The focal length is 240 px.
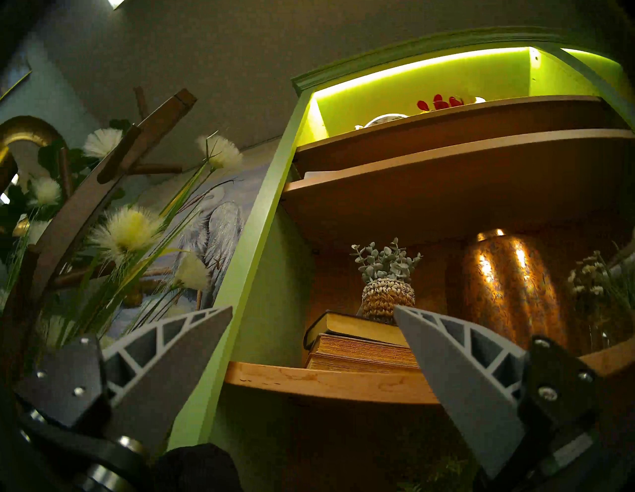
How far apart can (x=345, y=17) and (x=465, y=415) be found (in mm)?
1346

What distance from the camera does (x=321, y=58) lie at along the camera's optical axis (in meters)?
1.052

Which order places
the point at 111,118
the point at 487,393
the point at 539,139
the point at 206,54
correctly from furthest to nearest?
the point at 111,118 > the point at 206,54 > the point at 539,139 > the point at 487,393

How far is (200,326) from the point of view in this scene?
0.081 meters

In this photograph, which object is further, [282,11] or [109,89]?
[109,89]

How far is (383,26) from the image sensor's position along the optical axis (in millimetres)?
910

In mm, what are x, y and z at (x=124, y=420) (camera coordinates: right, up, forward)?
(-45, -43, 46)

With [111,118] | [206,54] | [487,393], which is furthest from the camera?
[111,118]

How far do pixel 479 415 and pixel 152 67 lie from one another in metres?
1.706

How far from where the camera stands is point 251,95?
1214 mm

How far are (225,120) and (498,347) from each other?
1.572 m

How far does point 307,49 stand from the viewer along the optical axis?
3.375 ft

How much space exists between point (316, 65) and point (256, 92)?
1.123 ft

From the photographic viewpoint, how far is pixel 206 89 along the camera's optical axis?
1.191 m

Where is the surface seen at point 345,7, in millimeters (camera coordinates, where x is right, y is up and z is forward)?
(138, 1023, 869)

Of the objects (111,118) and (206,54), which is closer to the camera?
(206,54)

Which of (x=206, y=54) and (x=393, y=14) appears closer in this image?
(x=393, y=14)

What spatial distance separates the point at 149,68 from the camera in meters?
1.090

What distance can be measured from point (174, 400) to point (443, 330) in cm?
8.9

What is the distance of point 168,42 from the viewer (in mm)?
995

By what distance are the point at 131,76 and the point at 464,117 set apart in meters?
1.647

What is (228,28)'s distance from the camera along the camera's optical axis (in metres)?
0.963

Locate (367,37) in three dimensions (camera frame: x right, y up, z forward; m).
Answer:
(0.246, 0.935, 0.959)
